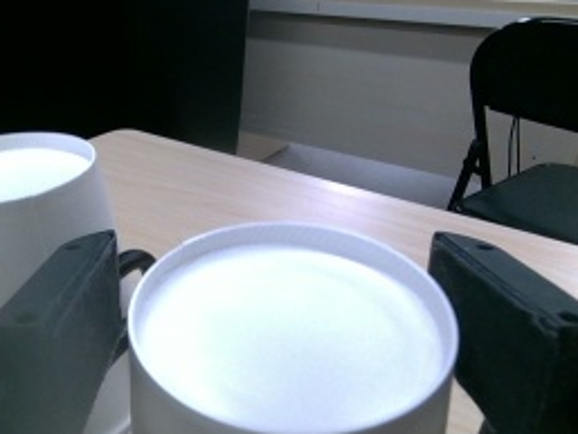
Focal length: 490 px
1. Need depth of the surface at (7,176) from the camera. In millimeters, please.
128 mm.
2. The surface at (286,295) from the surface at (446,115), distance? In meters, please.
1.494 m.
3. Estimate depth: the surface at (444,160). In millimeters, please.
1529 mm.
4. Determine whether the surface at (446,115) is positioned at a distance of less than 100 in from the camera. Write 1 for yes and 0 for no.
1
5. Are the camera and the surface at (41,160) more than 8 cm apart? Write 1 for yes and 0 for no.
1
